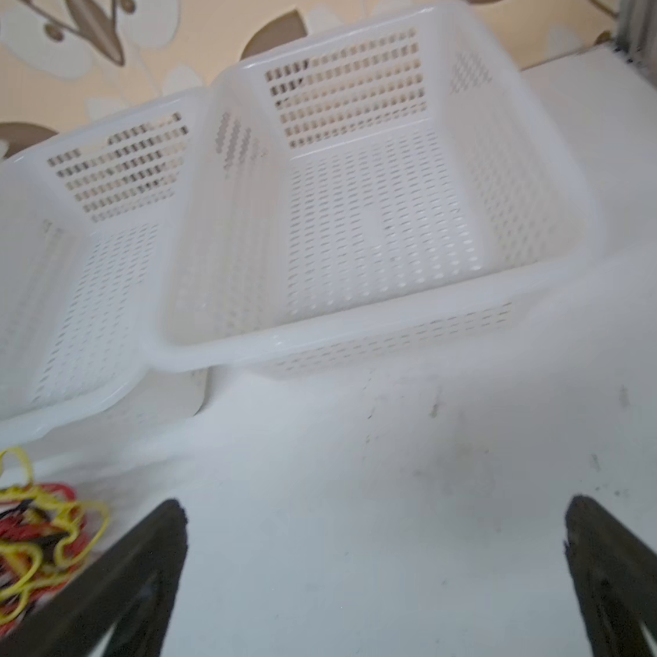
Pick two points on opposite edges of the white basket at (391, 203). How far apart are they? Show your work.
Actual size ~ 25.3 cm
Edges: (174, 243), (561, 138)
Size in pixels = sqrt((561 - 174)**2 + (243 - 138)**2) = 401 px
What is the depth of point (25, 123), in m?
0.485
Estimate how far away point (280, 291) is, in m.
0.350
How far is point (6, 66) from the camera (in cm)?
43.9
